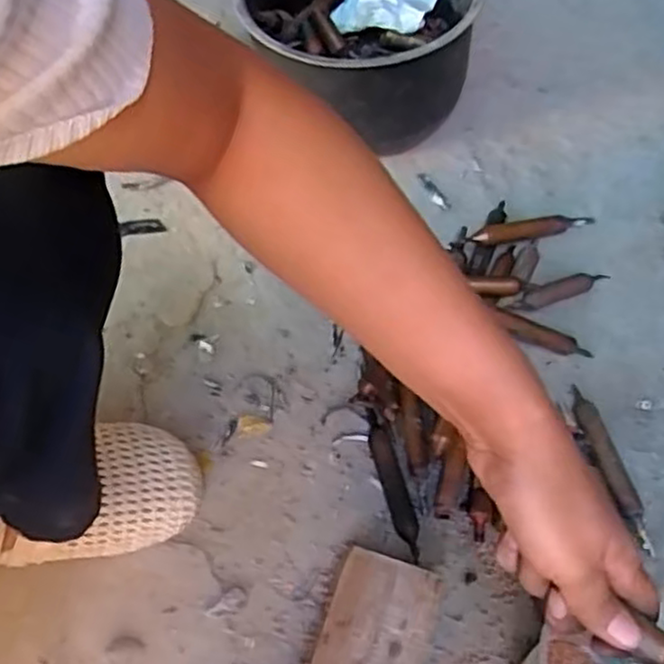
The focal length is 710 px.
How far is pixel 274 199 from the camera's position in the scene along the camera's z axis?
1.050 ft

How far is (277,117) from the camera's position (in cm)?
30.4

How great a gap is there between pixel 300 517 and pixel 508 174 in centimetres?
40.0

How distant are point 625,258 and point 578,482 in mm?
403

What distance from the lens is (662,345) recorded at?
2.070 ft

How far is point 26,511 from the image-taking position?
14.18 inches

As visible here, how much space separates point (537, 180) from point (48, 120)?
23.41 inches

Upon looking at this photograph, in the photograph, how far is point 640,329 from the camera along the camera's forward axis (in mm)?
640

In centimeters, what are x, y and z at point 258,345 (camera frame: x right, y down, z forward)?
(-6.7, 1.2, 64.4)

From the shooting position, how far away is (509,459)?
32.2cm

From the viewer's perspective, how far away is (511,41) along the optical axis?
0.796 metres

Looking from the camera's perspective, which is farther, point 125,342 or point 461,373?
point 125,342

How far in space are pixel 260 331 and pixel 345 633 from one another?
0.277 metres

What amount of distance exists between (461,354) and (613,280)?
40.0cm

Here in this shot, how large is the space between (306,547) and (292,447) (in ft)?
0.273

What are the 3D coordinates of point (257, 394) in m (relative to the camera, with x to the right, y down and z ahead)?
(-0.065, 0.055, 0.620)

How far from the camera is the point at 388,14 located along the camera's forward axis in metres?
0.699

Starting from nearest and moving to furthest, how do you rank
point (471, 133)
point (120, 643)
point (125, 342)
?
point (120, 643) < point (125, 342) < point (471, 133)

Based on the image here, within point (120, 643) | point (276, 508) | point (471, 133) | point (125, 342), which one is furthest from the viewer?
point (471, 133)

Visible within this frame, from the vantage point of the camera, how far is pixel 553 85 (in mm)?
769

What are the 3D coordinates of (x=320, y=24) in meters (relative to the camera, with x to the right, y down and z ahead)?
(-0.011, -0.306, 0.702)

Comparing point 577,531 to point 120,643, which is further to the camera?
point 120,643
